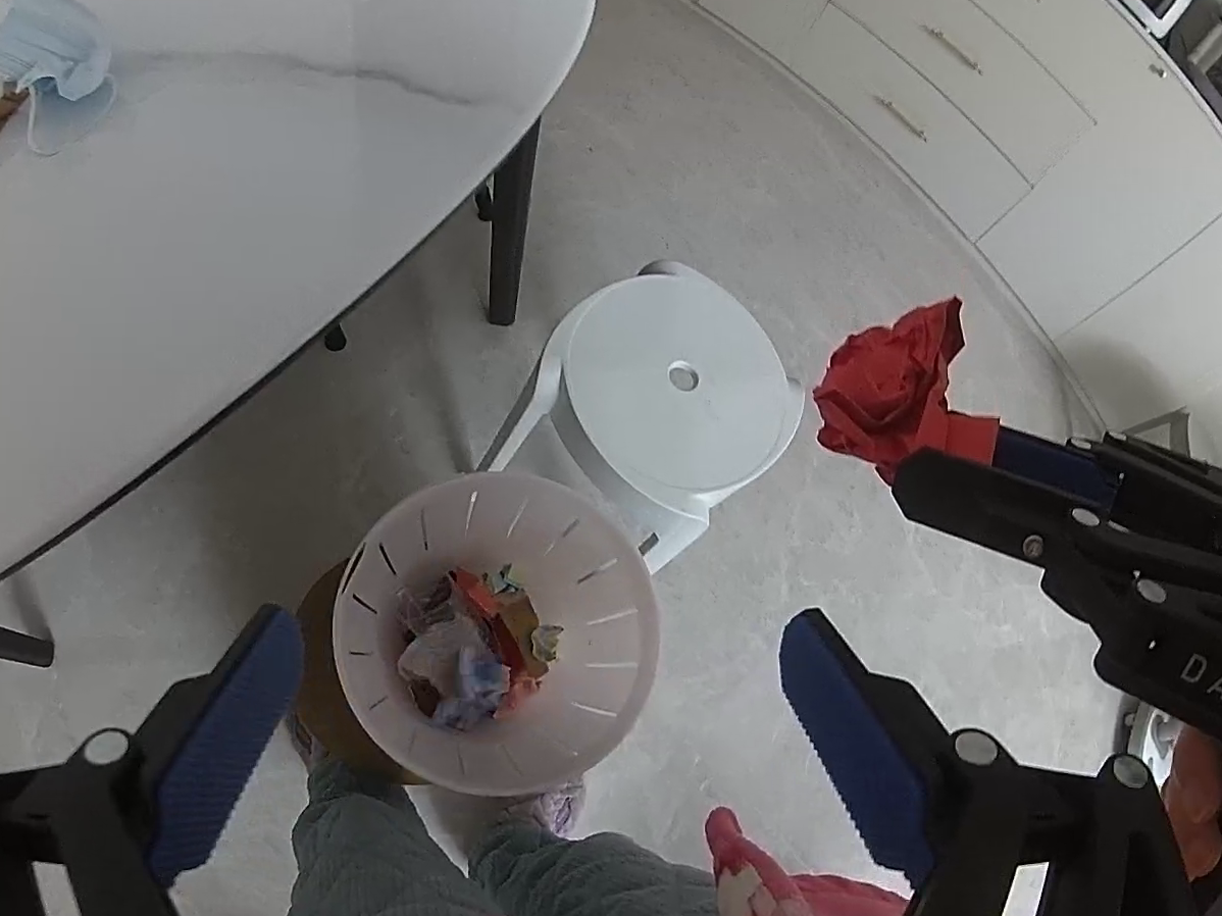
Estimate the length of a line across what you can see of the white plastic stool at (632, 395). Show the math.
Physical size ≈ 26.8 cm
Opposite edges: (546, 345), (761, 472)
Apparent size = √((761 - 546)² + (472 - 345)²) = 250 px
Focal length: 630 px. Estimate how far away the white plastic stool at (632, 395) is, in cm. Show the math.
Distance from the camera = focal length · physical size / apparent size = 630 · 26.8 / 250 = 67.5 cm
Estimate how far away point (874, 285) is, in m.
1.389
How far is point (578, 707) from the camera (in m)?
0.536
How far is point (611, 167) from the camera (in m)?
1.360
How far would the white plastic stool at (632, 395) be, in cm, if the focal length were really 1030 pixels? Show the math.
Distance from the camera = focal length · physical size / apparent size = 1030 · 26.8 / 250 = 110.4 cm
